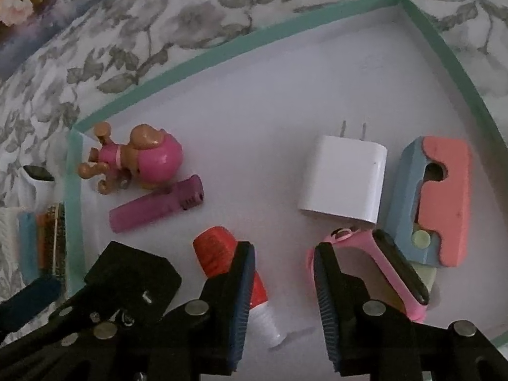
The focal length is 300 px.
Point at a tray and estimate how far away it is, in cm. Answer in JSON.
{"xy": [247, 108], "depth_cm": 20.7}
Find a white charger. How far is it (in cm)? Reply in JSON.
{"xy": [343, 177], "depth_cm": 15.0}
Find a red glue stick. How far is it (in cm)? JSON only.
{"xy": [214, 246], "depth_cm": 16.2}
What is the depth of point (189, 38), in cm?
25.3
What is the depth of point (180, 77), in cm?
21.3
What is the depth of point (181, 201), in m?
0.188
